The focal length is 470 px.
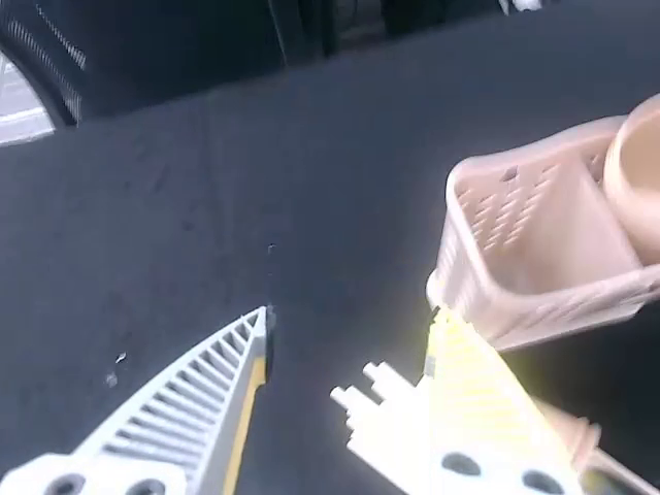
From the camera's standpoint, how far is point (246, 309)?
395 mm

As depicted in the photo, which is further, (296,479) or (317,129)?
(317,129)

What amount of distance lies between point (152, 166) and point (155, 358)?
0.197 m

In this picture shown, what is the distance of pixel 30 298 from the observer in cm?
44.2

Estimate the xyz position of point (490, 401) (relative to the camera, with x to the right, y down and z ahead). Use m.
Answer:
(0.033, 0.031, 0.091)

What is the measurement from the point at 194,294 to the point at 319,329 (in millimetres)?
117

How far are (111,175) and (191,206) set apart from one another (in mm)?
103

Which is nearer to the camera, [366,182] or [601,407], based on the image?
[601,407]

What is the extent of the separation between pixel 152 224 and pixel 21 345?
15.7 cm

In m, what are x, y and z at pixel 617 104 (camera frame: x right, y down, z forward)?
(0.258, -0.118, 0.406)

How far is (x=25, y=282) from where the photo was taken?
0.451m

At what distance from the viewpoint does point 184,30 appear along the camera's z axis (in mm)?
656

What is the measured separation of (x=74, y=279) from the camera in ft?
1.445

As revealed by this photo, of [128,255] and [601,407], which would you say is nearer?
[601,407]

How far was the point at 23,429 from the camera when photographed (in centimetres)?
38.9

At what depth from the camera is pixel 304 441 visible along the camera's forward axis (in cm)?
34.4

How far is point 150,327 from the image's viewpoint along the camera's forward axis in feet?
1.331
